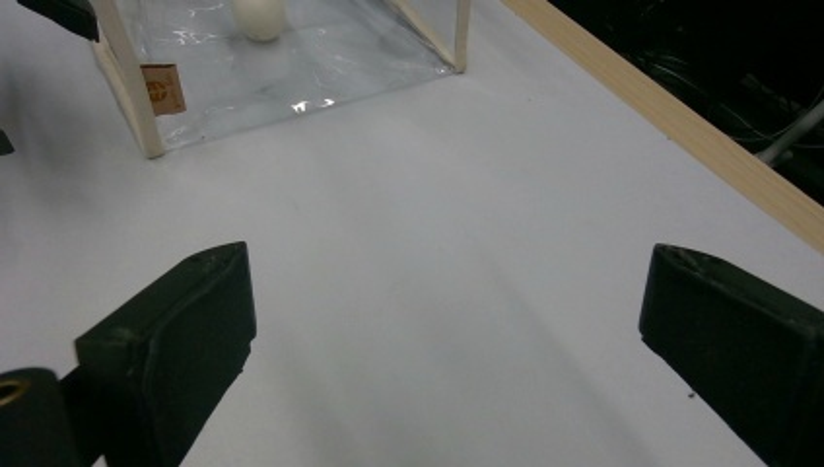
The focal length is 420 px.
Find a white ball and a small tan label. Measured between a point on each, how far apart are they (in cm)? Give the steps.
White ball: at (267, 24), depth ≈ 32.9 cm
Small tan label: at (162, 76), depth ≈ 22.9 cm
Difference in the image plane ≈ 8.1 cm
Depth difference = 32.9 - 22.9 = 10.0 cm
Straight-line distance = √(difference in the image plane² + depth difference²) = √(8.1² + 10.0²) = 12.9 cm
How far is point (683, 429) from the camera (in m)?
0.208
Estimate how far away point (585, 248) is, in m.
0.266
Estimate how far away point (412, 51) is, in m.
0.366
